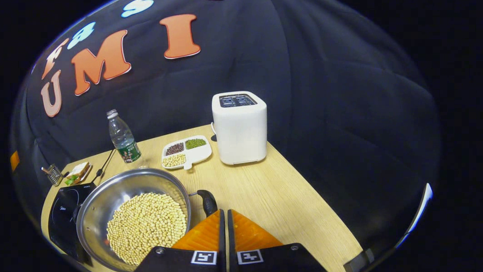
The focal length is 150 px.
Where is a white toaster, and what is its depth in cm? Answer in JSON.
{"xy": [238, 108], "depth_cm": 28.0}
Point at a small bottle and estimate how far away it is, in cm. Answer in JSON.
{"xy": [119, 131], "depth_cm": 29.8}
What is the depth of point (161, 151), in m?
0.475
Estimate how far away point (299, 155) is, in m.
0.741
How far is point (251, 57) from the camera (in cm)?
56.5
